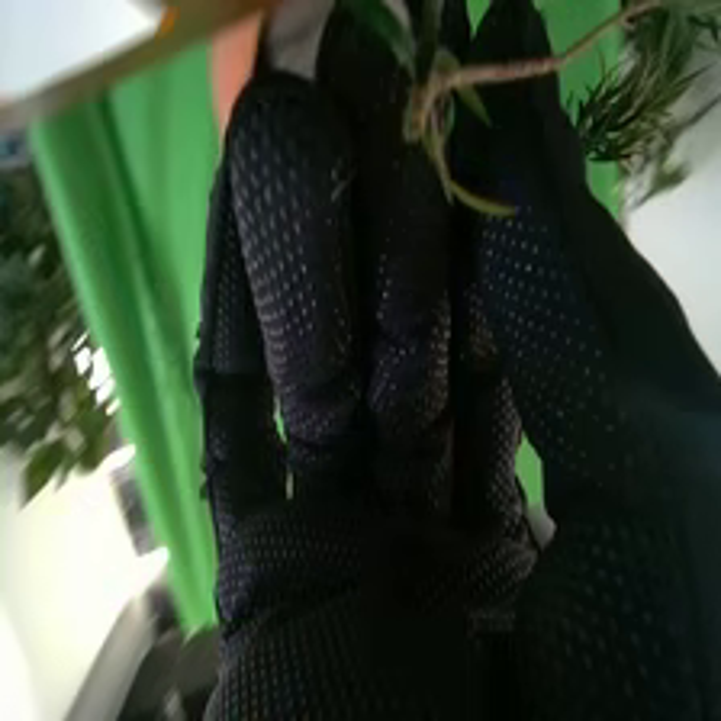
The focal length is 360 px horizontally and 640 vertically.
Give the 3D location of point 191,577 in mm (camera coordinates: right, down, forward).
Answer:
(-701, 502, 1469)

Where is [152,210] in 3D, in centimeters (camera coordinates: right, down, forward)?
(-75.6, -29.7, 129.3)

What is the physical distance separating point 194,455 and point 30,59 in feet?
4.12

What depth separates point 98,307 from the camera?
4.153 ft

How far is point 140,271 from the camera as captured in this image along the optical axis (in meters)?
1.32

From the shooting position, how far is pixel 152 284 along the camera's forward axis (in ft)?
4.37

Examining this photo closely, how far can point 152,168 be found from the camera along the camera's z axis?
1259 millimetres

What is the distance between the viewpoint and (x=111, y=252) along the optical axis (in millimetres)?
1294

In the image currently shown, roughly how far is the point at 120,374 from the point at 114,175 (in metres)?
0.40

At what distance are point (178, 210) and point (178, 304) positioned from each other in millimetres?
196

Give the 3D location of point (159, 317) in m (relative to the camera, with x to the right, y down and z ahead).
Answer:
(-0.763, -0.086, 1.348)

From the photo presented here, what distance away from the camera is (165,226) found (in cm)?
130.3

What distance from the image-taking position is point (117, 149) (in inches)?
50.12

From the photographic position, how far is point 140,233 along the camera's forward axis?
1.31 meters

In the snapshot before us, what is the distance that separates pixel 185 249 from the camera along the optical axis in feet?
4.30
